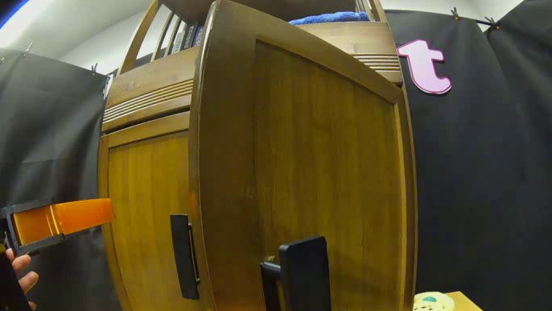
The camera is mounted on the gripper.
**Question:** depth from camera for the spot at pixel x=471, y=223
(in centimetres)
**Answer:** Looks like 64.8 centimetres.

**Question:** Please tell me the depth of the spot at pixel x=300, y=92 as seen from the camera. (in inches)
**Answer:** 7.9 inches.

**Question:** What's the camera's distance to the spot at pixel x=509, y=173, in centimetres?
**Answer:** Somewhere near 61.0 centimetres.

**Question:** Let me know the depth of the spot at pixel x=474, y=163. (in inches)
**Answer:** Roughly 26.6 inches.

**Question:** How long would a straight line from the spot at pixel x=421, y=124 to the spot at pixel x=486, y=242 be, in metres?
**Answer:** They're about 0.520 metres apart.

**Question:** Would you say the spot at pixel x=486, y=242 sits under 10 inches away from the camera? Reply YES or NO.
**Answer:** NO

